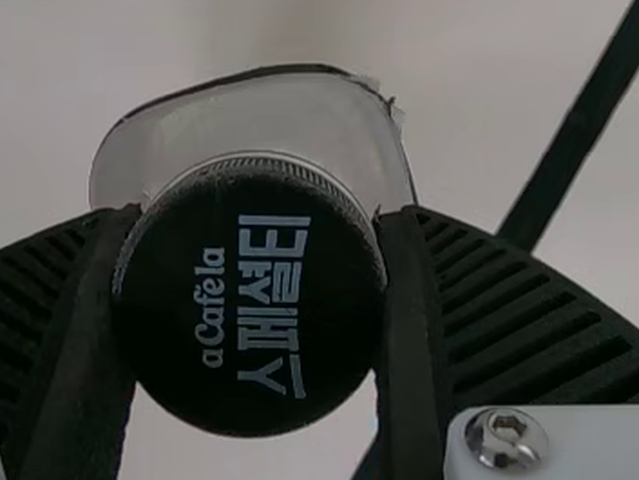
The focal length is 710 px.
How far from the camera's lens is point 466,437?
0.07 meters

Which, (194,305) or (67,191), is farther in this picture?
(67,191)

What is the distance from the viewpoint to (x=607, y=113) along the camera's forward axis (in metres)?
0.32

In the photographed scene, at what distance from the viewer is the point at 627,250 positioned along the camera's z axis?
13.00 inches

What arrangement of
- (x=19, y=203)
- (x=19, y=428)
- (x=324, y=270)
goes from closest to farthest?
(x=19, y=428), (x=324, y=270), (x=19, y=203)

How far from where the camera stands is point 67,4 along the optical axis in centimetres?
30.0

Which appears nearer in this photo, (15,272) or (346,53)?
(15,272)

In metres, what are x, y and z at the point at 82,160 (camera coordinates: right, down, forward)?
(-0.104, -0.035, 0.308)

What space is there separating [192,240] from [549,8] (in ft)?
0.90

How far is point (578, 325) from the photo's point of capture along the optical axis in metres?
0.09

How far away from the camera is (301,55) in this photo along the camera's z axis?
310mm

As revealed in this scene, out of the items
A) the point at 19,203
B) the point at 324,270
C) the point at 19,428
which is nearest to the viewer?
the point at 19,428

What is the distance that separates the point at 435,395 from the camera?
0.08m

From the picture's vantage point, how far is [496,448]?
0.209 ft

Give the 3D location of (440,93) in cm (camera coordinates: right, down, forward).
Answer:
(5.4, -6.6, 31.6)

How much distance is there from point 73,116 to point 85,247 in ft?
0.72

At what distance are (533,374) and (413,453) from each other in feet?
0.06

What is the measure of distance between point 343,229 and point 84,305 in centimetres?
3.5

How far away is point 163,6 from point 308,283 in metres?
0.24

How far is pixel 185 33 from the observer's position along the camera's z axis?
0.30 m

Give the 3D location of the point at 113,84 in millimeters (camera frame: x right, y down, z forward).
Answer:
(-90, -68, 305)

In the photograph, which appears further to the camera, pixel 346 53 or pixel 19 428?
pixel 346 53

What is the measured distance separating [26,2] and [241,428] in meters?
0.26
